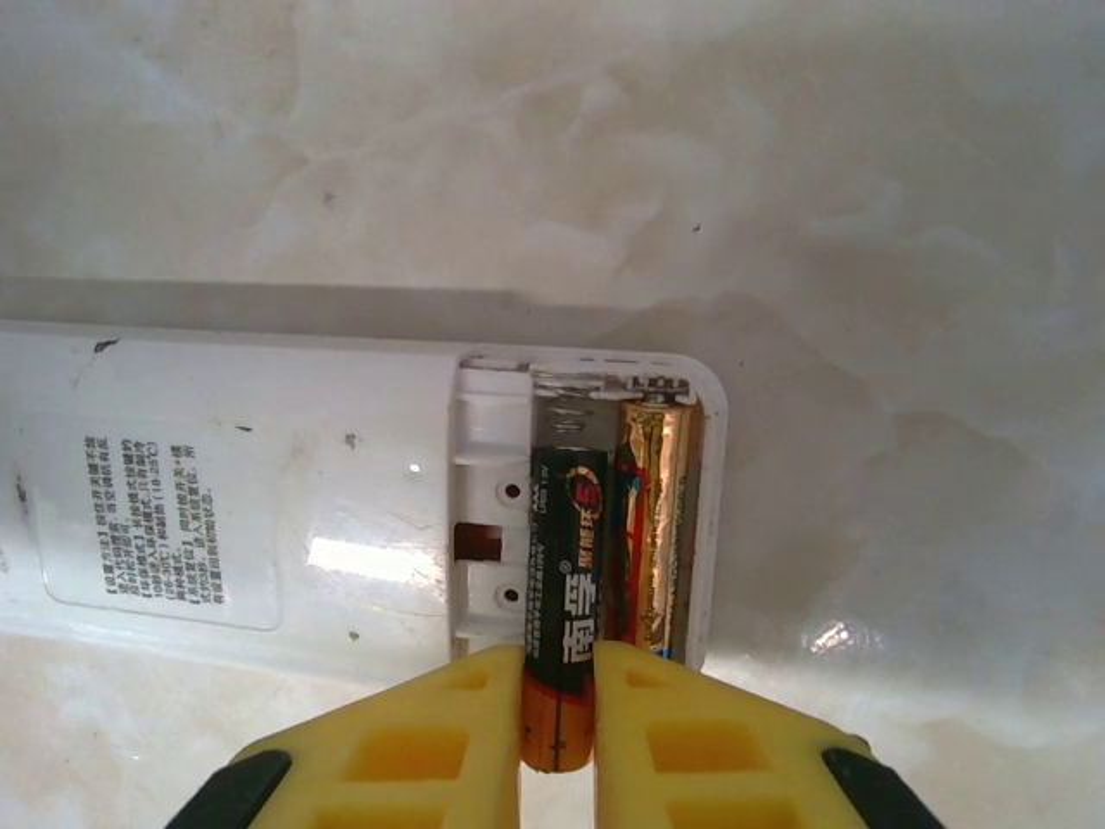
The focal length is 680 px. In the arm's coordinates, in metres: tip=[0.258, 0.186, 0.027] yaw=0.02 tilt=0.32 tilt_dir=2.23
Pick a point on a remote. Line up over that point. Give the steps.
Remote: pixel (259, 501)
Going straight down, the gripper lands at: (557, 678)
Error right in the image ≈ -0.043 m
Error up in the image ≈ 0.023 m
Image right, in the arm's axes = (cos(yaw), sin(yaw)) = (cos(0.02), sin(0.02)) = (1.000, 0.020)
Image up, in the arm's axes = (-sin(yaw), cos(yaw)) = (-0.020, 1.000)
Move = error right × image right + error up × image up = -0.043 × (1.000, 0.020) + 0.023 × (-0.020, 1.000) = (-0.043, 0.022) m
Target = tip + move = (0.258, 0.186) + (-0.043, 0.022) = (0.215, 0.208) m
Length of the move = √((-0.043)² + 0.022²) = 0.048 m
Already lined up (within 0.02 m)? 0.048 ≥ 0.02, so no
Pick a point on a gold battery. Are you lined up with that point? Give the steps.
Gold battery: pixel (660, 518)
Going straight down, the gripper lands at: (557, 678)
Error right in the image ≈ 0.013 m
Error up in the image ≈ 0.022 m
Image right, in the arm's axes = (cos(yaw), sin(yaw)) = (cos(0.02), sin(0.02)) = (1.000, 0.020)
Image up, in the arm's axes = (-sin(yaw), cos(yaw)) = (-0.020, 1.000)
Move = error right × image right + error up × image up = 0.013 × (1.000, 0.020) + 0.022 × (-0.020, 1.000) = (0.013, 0.022) m
Target = tip + move = (0.258, 0.186) + (0.013, 0.022) = (0.271, 0.208) m
Length of the move = √(0.013² + 0.022²) = 0.026 m
Lined up (within 0.02 m)? 0.026 ≥ 0.02, so no
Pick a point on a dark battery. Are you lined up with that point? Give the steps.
Dark battery: pixel (565, 553)
Going straight down, the gripper lands at: (557, 678)
Error right in the image ≈ 0.001 m
Error up in the image ≈ 0.018 m
Image right, in the arm's axes = (cos(yaw), sin(yaw)) = (cos(0.02), sin(0.02)) = (1.000, 0.020)
Image up, in the arm's axes = (-sin(yaw), cos(yaw)) = (-0.020, 1.000)
Move = error right × image right + error up × image up = 0.001 × (1.000, 0.020) + 0.018 × (-0.020, 1.000) = (0.001, 0.018) m
Target = tip + move = (0.258, 0.186) + (0.001, 0.018) = (0.259, 0.204) m
Length of the move = √(0.001² + 0.018²) = 0.018 m
Lined up (within 0.02 m)? 0.018 < 0.02, so yes
